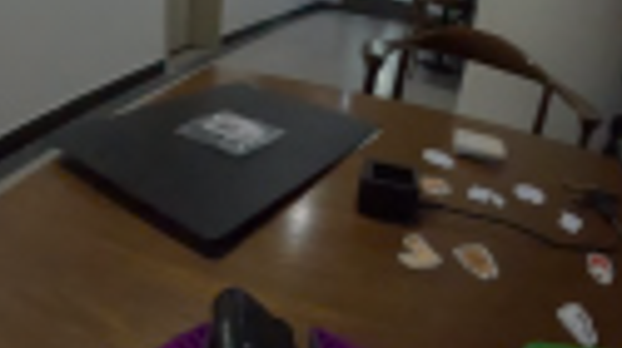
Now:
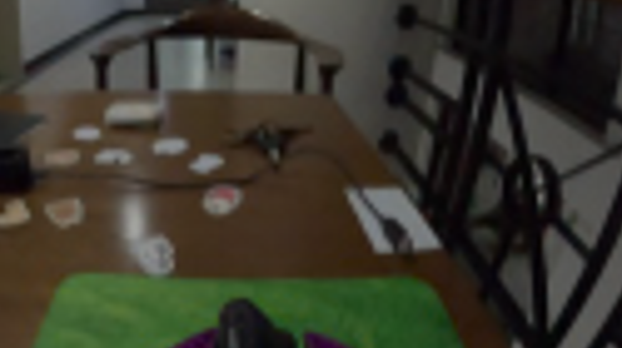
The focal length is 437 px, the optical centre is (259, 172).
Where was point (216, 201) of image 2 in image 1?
[597, 269]
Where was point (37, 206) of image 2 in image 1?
[442, 247]
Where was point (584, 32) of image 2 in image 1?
out of view
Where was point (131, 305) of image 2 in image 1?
out of view
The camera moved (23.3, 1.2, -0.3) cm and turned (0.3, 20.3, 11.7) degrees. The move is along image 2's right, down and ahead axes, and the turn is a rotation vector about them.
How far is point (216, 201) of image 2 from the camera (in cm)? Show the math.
Match in image 1: (597, 269)
Lens distortion: too large to triangulate
Depth: about 38.5 cm
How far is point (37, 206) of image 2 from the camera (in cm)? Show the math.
Match in image 1: (442, 247)
Lens distortion: too large to triangulate
Depth: about 35.5 cm
